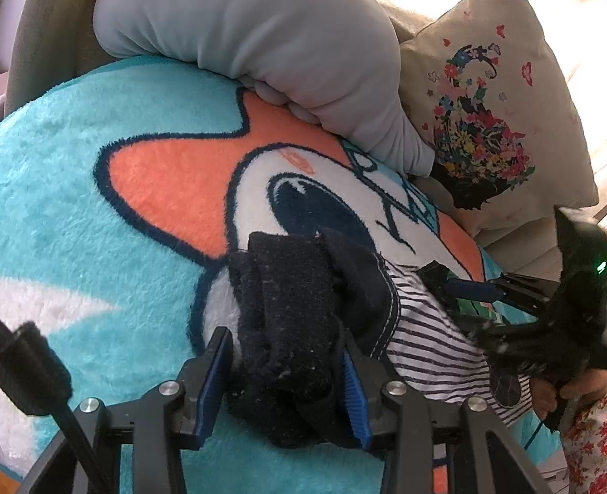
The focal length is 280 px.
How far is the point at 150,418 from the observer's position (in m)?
0.06

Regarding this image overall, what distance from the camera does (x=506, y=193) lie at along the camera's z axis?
314 mm

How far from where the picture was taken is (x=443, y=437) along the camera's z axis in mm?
62

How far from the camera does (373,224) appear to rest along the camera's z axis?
0.834 ft

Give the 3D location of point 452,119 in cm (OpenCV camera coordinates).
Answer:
(18.2, -15.5, 27.8)

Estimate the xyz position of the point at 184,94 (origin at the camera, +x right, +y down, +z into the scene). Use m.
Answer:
(-0.106, -0.142, 0.212)

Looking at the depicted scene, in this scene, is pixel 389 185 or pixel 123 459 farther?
pixel 389 185

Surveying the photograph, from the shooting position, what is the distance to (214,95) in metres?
0.24

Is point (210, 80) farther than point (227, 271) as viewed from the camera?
Yes

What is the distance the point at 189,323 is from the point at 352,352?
0.07 metres

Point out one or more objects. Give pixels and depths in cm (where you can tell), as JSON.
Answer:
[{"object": "bright cartoon blanket", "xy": [103, 238], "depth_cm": 10.8}, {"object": "grey rolled cushion", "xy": [267, 42], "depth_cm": 21.2}, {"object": "floral sleeve", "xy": [598, 438]}, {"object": "floral pillow", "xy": [489, 106], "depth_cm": 24.0}]

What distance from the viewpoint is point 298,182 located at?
0.23 meters

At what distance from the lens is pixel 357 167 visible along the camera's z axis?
0.31 meters

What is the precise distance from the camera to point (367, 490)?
0.345ft

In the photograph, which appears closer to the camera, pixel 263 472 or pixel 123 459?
pixel 123 459

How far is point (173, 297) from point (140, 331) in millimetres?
23

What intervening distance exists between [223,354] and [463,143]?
0.35 metres

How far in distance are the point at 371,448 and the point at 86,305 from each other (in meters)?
0.12
